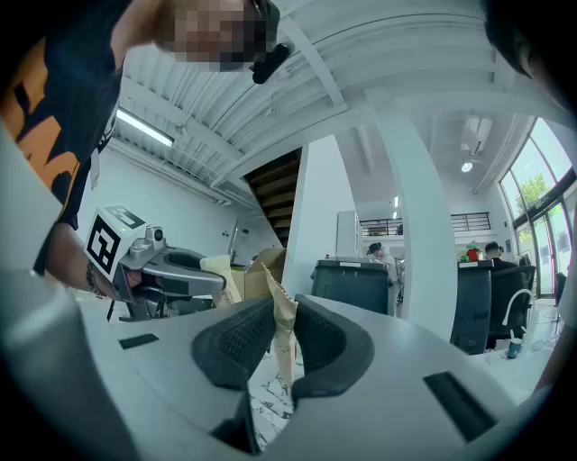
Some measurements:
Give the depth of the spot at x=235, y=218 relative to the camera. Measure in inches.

146 in

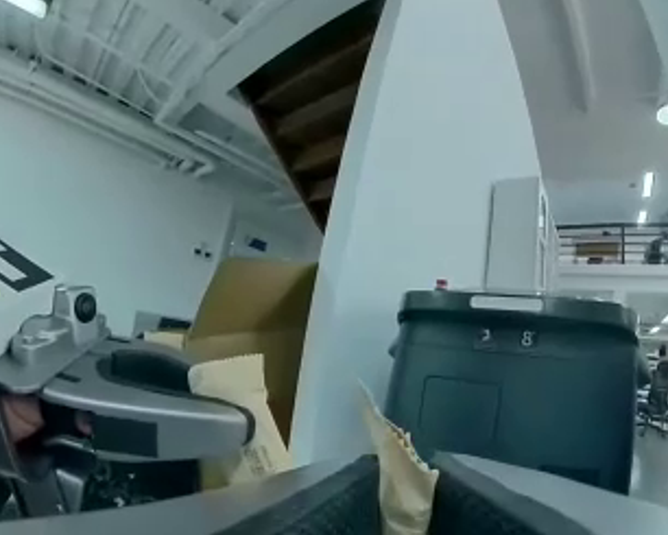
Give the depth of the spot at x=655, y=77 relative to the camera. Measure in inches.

92 in

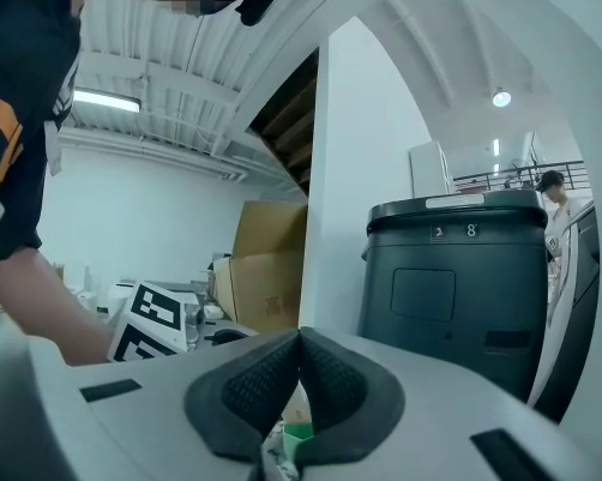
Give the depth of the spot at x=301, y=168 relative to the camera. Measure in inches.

93 in

